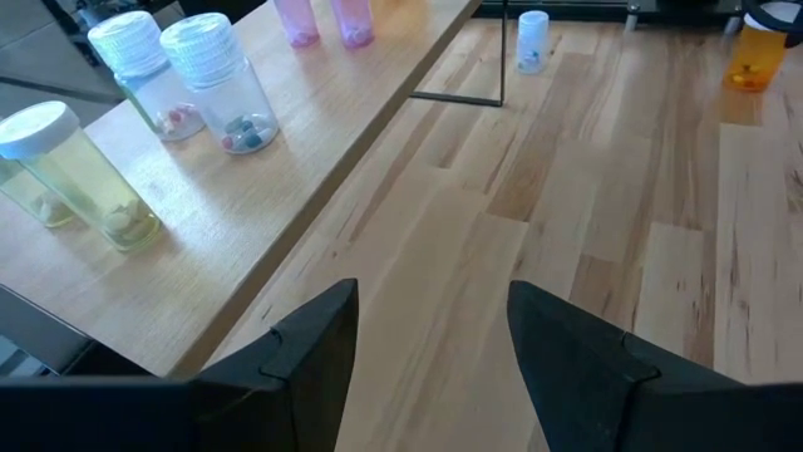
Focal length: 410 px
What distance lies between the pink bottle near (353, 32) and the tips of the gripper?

22.5 cm.

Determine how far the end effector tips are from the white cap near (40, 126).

15.1 cm.

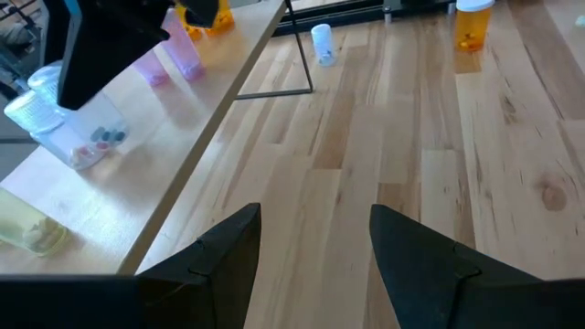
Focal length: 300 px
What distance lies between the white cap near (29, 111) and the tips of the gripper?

22.6 cm.

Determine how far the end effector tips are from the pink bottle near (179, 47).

24.3 cm.

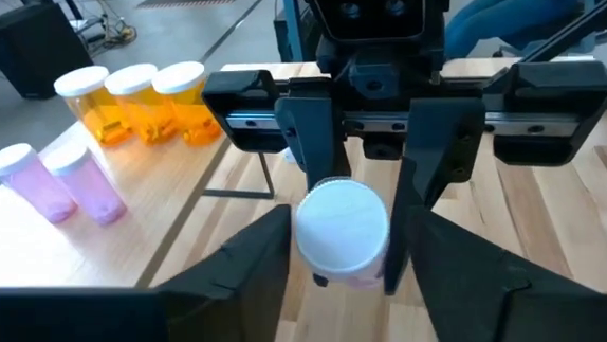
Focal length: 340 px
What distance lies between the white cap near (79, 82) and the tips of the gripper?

31.8 cm.

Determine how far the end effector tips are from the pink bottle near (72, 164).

21.4 cm.

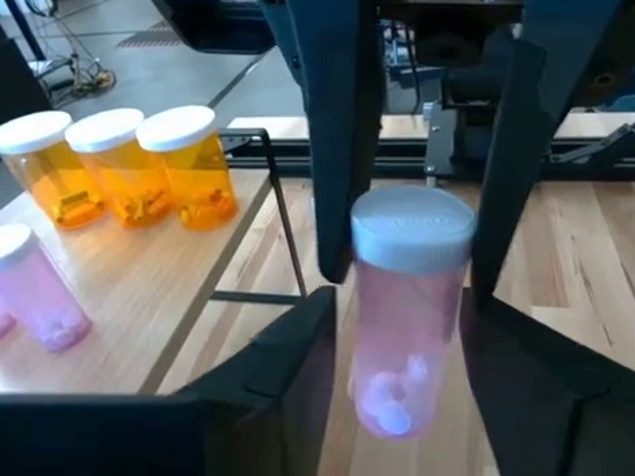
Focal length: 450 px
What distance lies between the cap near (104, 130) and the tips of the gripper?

23.8 cm.

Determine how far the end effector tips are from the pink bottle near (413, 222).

2.3 cm.

